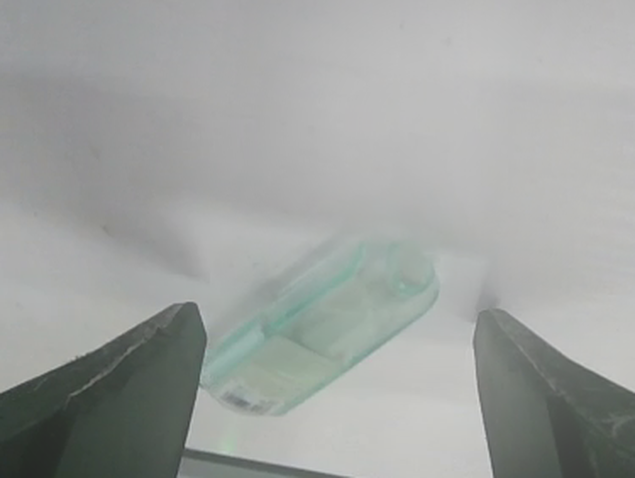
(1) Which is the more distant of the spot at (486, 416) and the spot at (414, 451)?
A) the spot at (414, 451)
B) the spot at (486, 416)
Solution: A
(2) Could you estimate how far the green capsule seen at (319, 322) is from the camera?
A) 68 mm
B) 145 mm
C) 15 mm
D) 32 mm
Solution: B
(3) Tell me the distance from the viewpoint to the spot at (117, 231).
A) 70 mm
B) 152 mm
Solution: B
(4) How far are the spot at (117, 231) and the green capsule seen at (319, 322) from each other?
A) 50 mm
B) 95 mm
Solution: A
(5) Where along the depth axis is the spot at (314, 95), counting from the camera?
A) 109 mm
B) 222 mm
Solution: A
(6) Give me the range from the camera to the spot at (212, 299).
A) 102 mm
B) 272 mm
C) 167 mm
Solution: C
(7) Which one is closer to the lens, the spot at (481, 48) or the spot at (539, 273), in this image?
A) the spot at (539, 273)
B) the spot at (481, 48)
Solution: B
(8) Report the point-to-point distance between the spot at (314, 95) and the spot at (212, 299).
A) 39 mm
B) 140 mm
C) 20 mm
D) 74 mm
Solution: D
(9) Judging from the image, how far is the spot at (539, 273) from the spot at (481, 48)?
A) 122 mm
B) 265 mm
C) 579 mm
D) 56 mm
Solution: D
